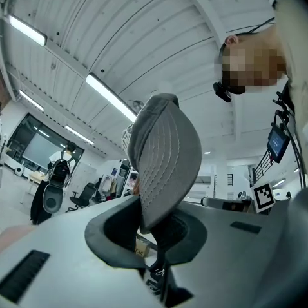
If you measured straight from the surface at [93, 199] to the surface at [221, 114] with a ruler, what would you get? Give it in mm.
approx 5893mm
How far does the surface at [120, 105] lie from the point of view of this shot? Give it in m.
1.443m from the camera.
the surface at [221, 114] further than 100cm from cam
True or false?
True.
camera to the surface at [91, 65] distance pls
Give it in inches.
The surface at [91, 65] sits about 43.0in away.
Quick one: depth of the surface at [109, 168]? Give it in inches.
Looks like 208.2in.
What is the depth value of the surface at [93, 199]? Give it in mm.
It's 4157mm away.
